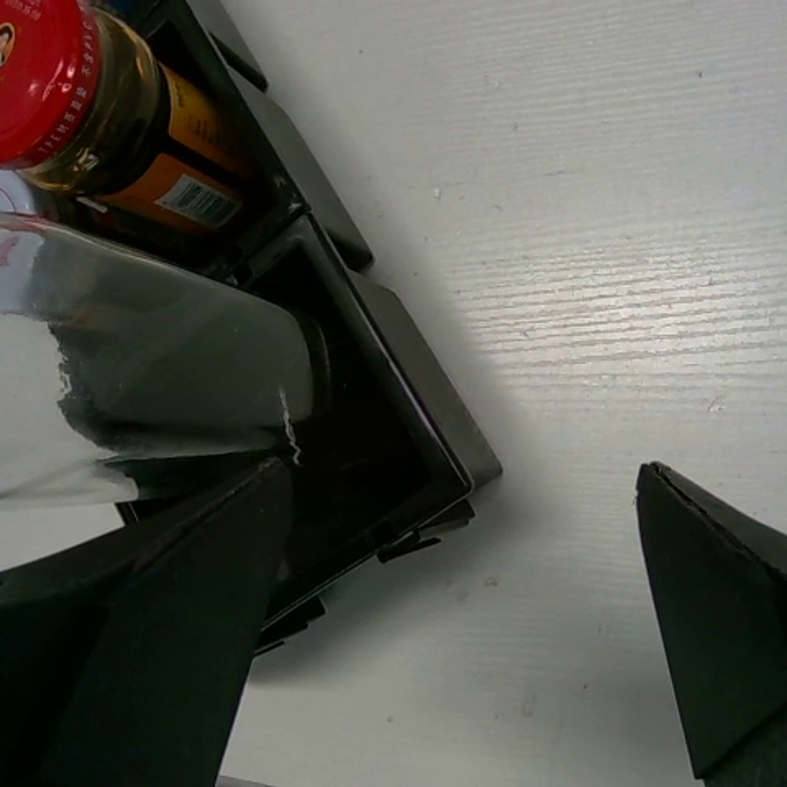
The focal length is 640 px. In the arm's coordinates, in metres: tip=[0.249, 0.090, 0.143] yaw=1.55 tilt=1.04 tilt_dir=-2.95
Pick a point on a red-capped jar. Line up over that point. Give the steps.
Red-capped jar: pixel (72, 105)
Spot straight below the gripper: (578, 476)
Error right in the picture ≈ -0.132 m
Error up in the picture ≈ 0.114 m
Picture right, in the arm's axes = (cos(yaw), sin(yaw)) = (cos(1.55), sin(1.55)) = (0.021, 1.000)
Picture up, in the arm's axes = (-sin(yaw), cos(yaw)) = (-1.000, 0.021)
Move = error right * picture right + error up * picture up = -0.132 * (0.021, 1.000) + 0.114 * (-1.000, 0.021) = (-0.117, -0.130) m
Goal = tip + move = (0.249, 0.090) + (-0.117, -0.130) = (0.132, -0.040) m
Distance to move = sqrt((-0.117)^2 + (-0.130)^2) = 0.175 m
Lined up before the move (within 0.02 m)? 0.175 >= 0.02, so no
